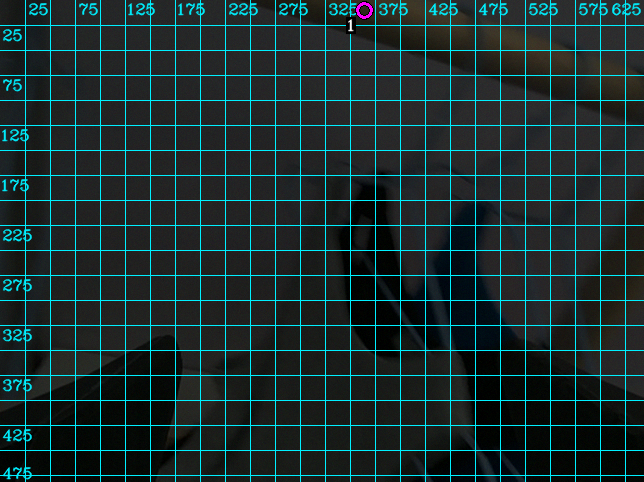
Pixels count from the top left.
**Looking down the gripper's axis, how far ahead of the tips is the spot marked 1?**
approx. 215 mm

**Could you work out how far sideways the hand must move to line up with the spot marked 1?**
7 mm to the right

